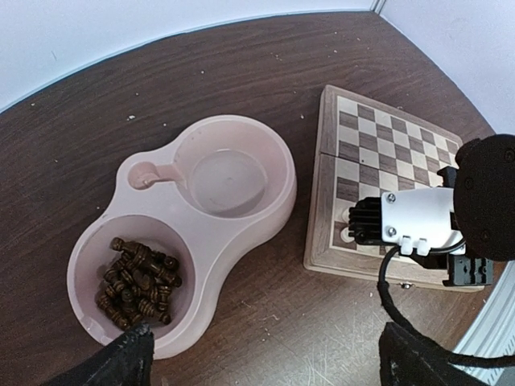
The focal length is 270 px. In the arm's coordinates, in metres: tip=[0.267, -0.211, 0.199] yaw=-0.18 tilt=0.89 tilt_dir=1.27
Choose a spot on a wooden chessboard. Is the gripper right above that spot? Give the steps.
Wooden chessboard: pixel (376, 149)
Going straight down, the gripper lands at: (239, 330)
Offset right in the picture ≈ 0.179 m
Offset up in the picture ≈ 0.233 m
Picture right, in the arm's axes = (cos(yaw), sin(yaw)) = (cos(-0.18), sin(-0.18)) = (0.984, -0.179)
Picture up, in the arm's axes = (-sin(yaw), cos(yaw)) = (0.179, 0.984)
Move = offset right × picture right + offset up × picture up = 0.179 × (0.984, -0.179) + 0.233 × (0.179, 0.984) = (0.218, 0.197) m
Goal = tip + move = (0.267, -0.211) + (0.218, 0.197) = (0.485, -0.014) m
Distance to move = √(0.218² + 0.197²) = 0.294 m
Lined up (within 0.02 m)? 0.294 ≥ 0.02, so no
